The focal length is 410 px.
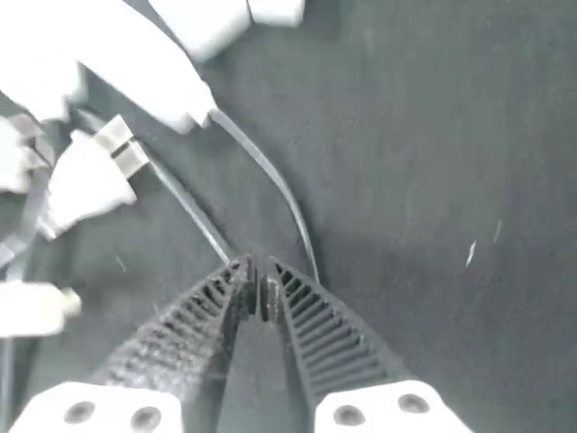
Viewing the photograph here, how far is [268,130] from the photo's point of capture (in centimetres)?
15.6

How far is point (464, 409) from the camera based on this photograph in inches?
5.29

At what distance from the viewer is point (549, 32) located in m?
0.15

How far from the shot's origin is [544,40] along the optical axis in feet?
0.49

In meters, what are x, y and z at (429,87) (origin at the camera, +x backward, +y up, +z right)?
(-0.151, 0.045, 0.054)

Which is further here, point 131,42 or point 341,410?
point 131,42

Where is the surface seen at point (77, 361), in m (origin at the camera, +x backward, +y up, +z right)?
(-0.153, -0.056, -0.077)

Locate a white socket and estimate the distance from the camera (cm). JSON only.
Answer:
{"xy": [118, 46], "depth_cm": 14.6}

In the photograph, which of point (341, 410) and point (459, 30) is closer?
point (341, 410)

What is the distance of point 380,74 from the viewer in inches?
6.07

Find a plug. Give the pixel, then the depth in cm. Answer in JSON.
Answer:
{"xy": [86, 180], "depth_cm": 15.3}

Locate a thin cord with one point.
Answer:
(281, 183)

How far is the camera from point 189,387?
0.08 m

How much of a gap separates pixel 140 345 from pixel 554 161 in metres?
0.14

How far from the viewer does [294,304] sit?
0.11 meters

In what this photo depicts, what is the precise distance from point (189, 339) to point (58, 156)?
11.2 centimetres

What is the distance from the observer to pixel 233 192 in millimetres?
155

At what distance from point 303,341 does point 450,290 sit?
0.07 meters

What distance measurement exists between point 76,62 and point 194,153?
0.186 feet
